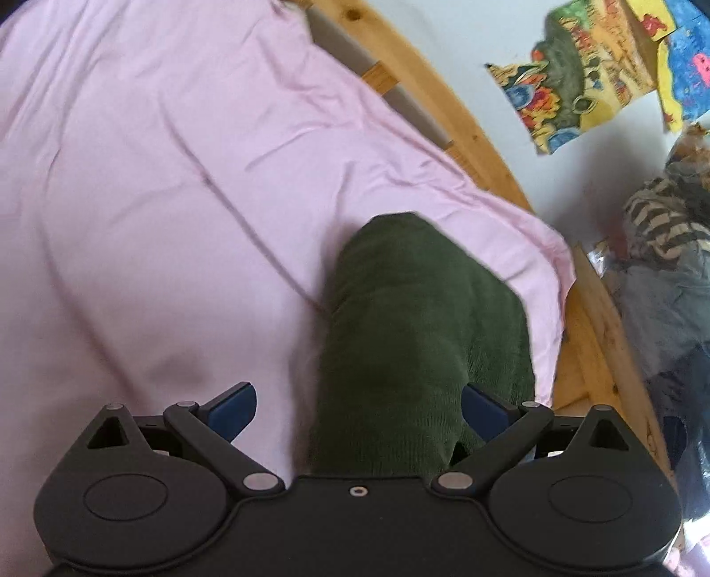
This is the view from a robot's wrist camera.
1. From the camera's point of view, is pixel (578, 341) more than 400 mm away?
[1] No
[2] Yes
[2] Yes
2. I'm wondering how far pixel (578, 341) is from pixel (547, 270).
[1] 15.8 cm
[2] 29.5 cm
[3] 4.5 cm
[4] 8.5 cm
[1] 15.8 cm
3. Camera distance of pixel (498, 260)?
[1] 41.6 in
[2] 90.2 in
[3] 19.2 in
[3] 19.2 in
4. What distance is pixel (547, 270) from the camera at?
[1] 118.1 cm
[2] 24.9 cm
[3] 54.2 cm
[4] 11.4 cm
[3] 54.2 cm
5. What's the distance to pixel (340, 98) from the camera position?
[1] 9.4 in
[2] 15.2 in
[2] 15.2 in
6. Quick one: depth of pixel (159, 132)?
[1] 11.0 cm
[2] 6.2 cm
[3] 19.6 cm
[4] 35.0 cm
[3] 19.6 cm
